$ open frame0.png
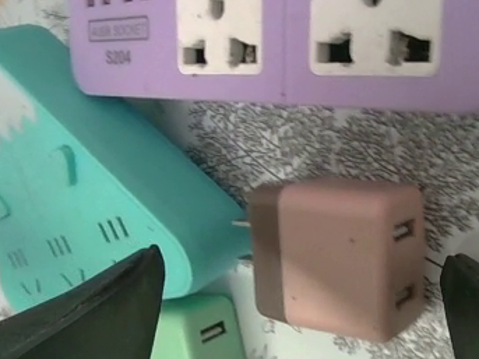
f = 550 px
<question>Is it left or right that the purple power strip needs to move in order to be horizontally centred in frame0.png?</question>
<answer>left</answer>
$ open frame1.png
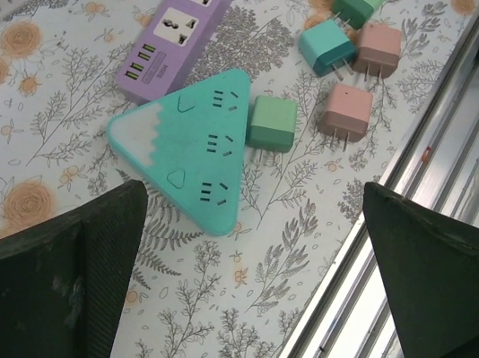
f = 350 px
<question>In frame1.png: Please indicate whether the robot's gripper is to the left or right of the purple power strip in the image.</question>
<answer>right</answer>
